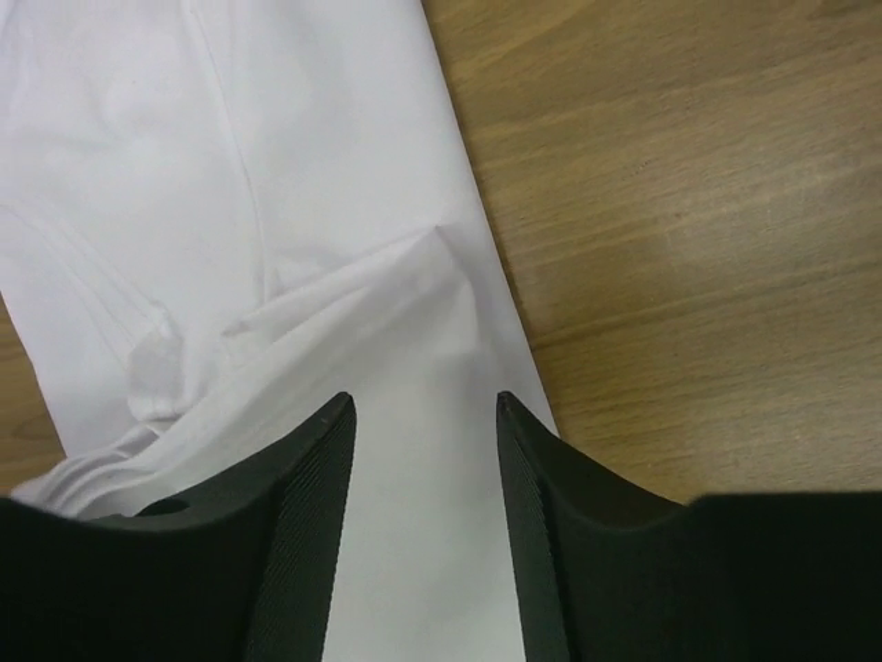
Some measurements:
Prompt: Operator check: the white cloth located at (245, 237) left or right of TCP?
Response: left

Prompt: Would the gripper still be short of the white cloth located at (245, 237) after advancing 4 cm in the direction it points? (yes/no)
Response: yes

